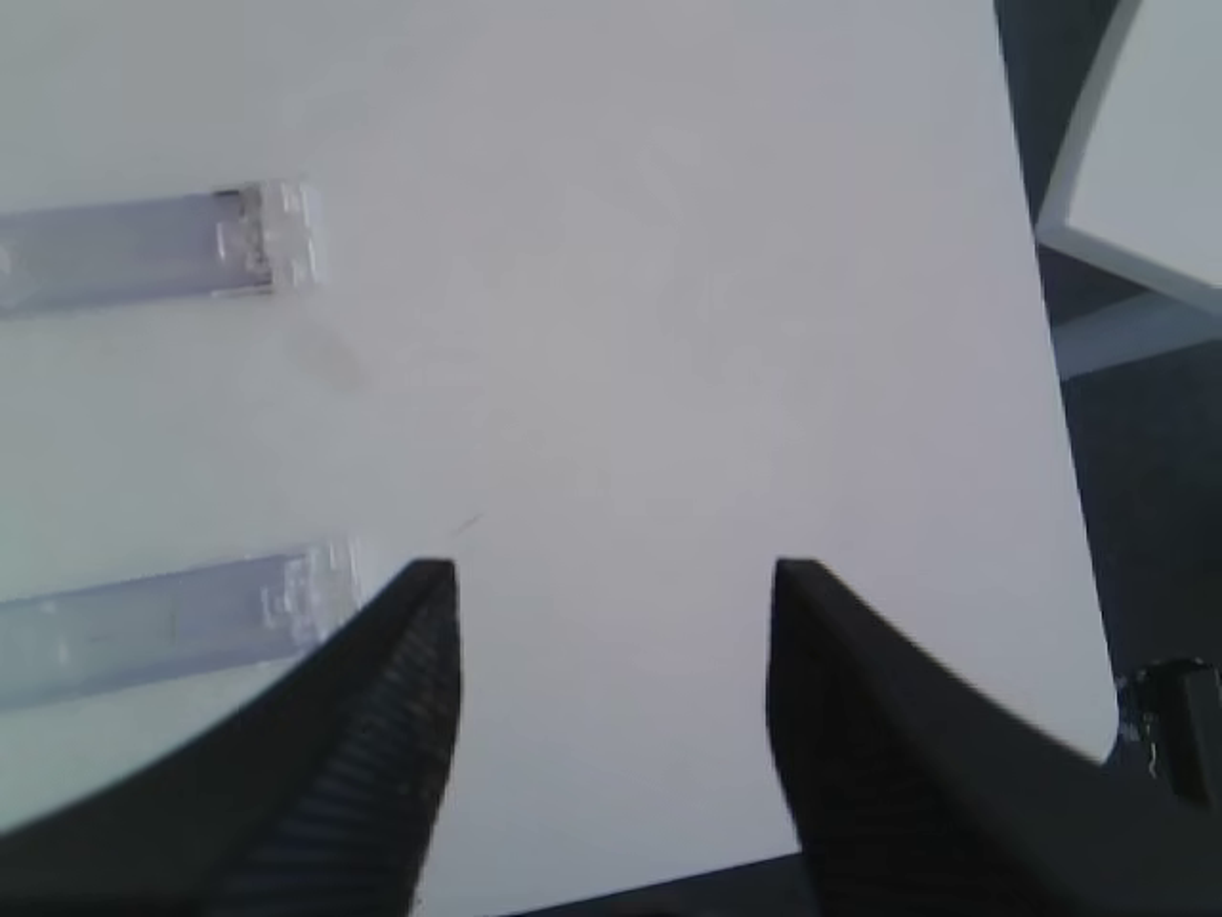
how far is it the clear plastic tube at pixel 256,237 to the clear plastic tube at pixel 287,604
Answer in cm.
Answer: 12.7cm or so.
